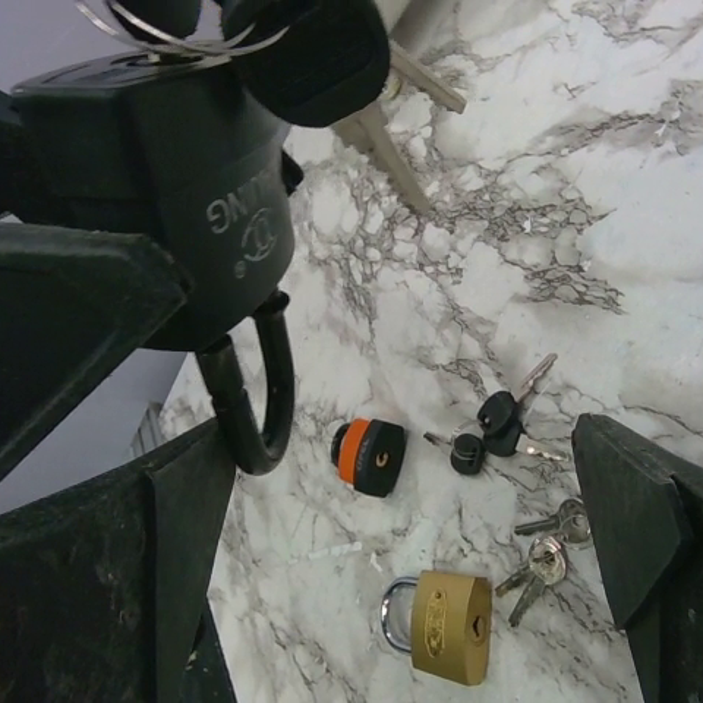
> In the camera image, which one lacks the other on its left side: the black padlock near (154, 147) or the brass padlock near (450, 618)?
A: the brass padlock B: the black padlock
B
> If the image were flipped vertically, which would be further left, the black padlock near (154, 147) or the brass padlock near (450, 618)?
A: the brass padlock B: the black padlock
B
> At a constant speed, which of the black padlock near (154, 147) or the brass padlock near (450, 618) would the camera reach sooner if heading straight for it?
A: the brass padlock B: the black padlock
B
